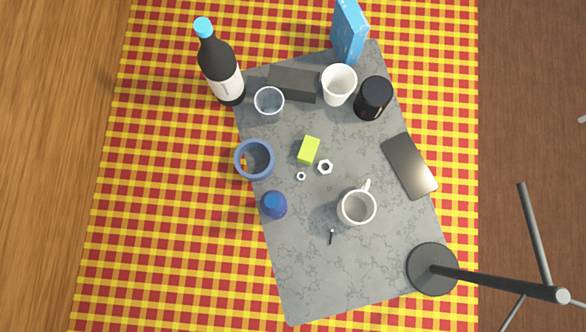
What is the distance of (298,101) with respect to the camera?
0.933 m

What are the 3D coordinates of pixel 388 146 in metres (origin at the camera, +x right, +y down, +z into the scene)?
(0.230, -0.046, 0.903)

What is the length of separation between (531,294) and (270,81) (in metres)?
0.637

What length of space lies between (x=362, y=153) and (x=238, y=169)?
30.1cm

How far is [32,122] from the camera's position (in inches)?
26.29

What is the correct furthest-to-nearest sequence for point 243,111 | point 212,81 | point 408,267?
point 243,111, point 408,267, point 212,81

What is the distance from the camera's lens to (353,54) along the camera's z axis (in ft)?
2.923

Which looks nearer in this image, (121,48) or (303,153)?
(303,153)

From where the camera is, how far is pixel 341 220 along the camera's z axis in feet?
2.865

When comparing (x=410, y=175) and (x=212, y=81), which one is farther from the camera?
(x=410, y=175)

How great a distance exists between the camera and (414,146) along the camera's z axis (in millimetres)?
903

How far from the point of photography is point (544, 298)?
456 millimetres

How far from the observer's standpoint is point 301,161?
894 millimetres

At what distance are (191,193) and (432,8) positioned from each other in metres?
0.777

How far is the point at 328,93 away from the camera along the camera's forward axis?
0.839m

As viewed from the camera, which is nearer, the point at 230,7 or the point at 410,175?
the point at 410,175

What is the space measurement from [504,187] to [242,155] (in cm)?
134.3

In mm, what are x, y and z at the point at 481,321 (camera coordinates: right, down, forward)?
(799, 659, 1585)

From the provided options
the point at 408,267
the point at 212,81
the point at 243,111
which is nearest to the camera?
the point at 212,81

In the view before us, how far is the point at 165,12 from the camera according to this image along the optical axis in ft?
3.225

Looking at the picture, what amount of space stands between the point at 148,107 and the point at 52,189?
0.295 m

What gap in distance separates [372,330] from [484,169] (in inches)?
46.28

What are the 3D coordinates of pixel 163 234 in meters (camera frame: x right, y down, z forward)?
(-0.302, 0.158, 0.872)
